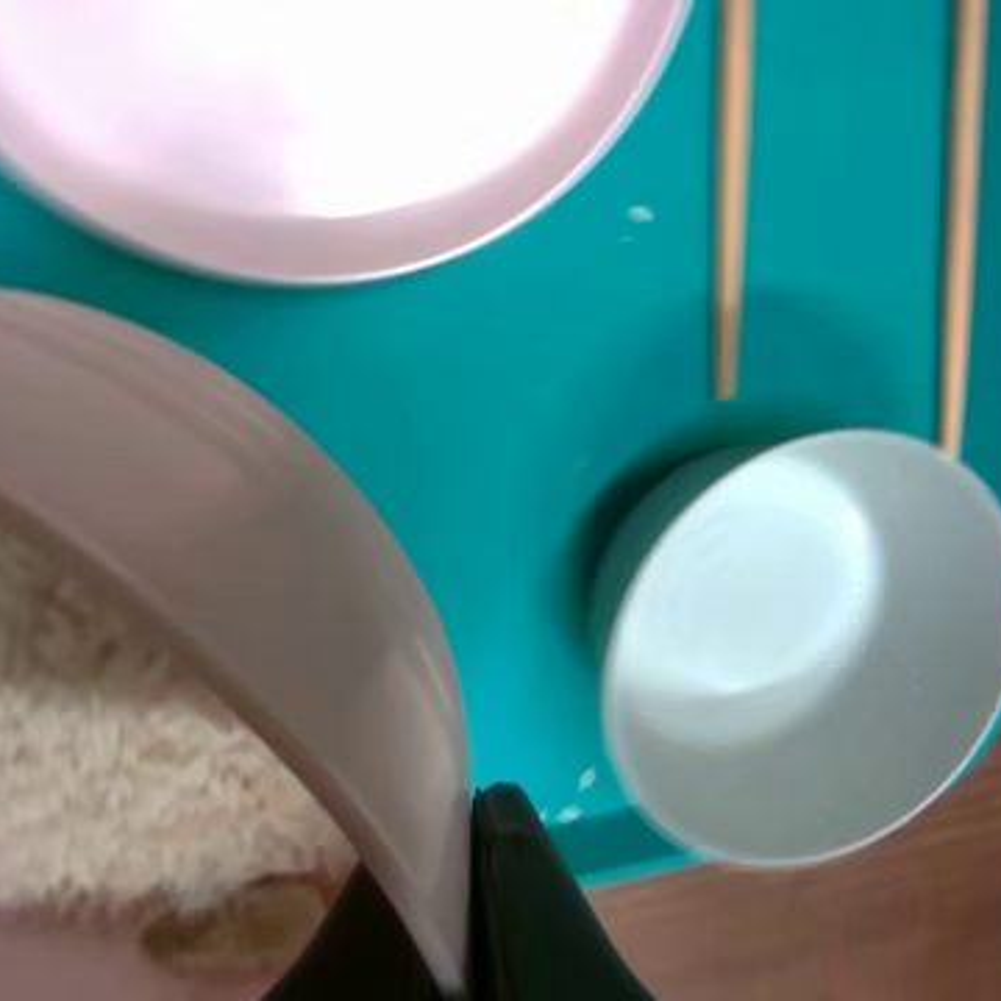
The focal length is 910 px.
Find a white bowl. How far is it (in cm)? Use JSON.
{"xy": [810, 613], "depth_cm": 28.1}
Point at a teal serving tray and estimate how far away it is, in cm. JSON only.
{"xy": [490, 376], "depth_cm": 24.6}
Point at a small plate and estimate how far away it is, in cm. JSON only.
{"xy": [290, 140], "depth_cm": 21.9}
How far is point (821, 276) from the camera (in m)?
0.26
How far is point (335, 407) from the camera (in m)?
0.24
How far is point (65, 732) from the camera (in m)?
0.12
